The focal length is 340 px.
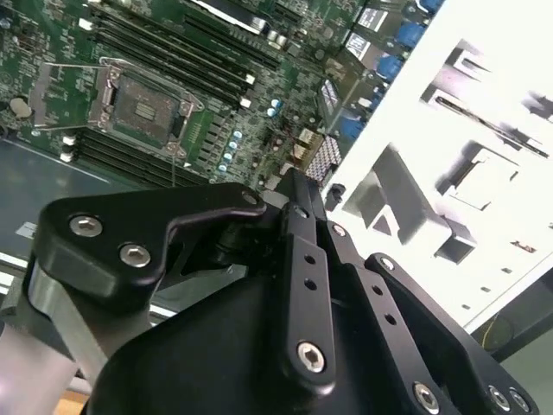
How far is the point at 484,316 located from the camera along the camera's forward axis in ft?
1.64

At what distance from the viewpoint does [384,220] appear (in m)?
0.40

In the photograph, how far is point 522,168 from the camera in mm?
363

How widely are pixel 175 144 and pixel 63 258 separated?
11.91 inches

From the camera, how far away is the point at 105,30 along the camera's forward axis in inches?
11.73

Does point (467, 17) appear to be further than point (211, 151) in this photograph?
No

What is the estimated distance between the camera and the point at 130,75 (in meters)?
0.32

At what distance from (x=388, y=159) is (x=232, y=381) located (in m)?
0.33

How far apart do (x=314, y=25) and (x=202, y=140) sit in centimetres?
15.3

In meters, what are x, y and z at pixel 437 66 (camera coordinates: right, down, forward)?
(0.080, -0.069, 0.167)

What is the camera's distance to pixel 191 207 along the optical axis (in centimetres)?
9.4

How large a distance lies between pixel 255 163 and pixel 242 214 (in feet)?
0.88

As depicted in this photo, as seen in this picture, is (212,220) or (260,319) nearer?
(260,319)

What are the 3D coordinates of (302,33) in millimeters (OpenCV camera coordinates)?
(24, -150, 296)

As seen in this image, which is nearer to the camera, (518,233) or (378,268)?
(378,268)

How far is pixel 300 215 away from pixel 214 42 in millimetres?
246

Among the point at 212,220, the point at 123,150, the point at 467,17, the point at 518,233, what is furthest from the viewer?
the point at 518,233

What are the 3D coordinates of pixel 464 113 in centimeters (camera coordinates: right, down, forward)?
(18.7, -9.1, 33.5)

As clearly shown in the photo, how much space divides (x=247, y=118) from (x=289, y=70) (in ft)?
0.20

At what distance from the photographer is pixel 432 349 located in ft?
0.31

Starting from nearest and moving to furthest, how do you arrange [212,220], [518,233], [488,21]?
[212,220] < [488,21] < [518,233]

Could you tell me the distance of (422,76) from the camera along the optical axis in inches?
6.69

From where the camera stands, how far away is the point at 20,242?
0.27 metres
